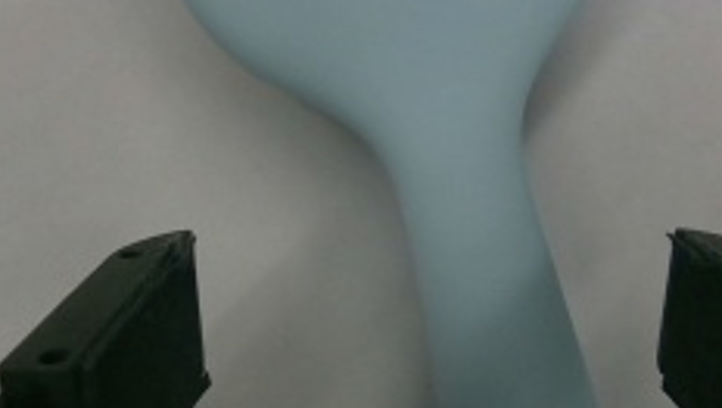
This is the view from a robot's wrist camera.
Prompt: depth check: pixel (337, 253) beyond pixel (533, 397)? Yes or no?
Response: Yes

Prompt: Which is closer to the camera if you compare pixel (144, 369) and pixel (658, 60)?
Response: Pixel (144, 369)

Prompt: camera to pixel (20, 32) distance pls
Response: 144 millimetres

Prompt: Checking: how far is pixel (434, 331) from pixel (20, 32)?
Response: 107 millimetres

Prompt: How far is pixel (262, 266) to pixel (144, 369)?
Response: 61 millimetres

